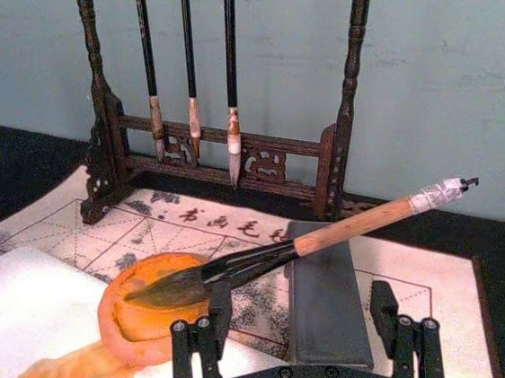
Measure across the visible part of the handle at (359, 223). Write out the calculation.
True span: about 11.6 cm
Edge pixels: (296, 247), (468, 183)
Span in the image = sqrt((468 - 296)^2 + (247 - 183)^2) = 184 px
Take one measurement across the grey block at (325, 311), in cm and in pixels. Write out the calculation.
True span: about 4.3 cm
Edge pixels: (290, 319), (360, 305)
Span in the image = sqrt((360 - 290)^2 + (319 - 305)^2) = 71 px
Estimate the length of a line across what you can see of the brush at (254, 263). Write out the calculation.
True span: about 24.0 cm
Edge pixels: (137, 304), (463, 192)
Span in the image = sqrt((463 - 137)^2 + (304 - 192)^2) = 345 px
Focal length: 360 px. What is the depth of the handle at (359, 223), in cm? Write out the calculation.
Depth = focal length * true span / span in the image = 360 * 11.6 / 184 = 22.7 cm
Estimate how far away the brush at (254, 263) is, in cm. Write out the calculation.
Depth = focal length * true span / span in the image = 360 * 24.0 / 345 = 25.0 cm
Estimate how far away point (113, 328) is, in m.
0.247
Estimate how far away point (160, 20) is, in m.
0.438
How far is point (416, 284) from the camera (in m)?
0.316
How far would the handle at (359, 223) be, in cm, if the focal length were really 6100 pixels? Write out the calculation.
Depth = focal length * true span / span in the image = 6100 * 11.6 / 184 = 384.6 cm
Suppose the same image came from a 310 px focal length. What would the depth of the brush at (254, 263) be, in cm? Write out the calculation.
Depth = focal length * true span / span in the image = 310 * 24.0 / 345 = 21.6 cm
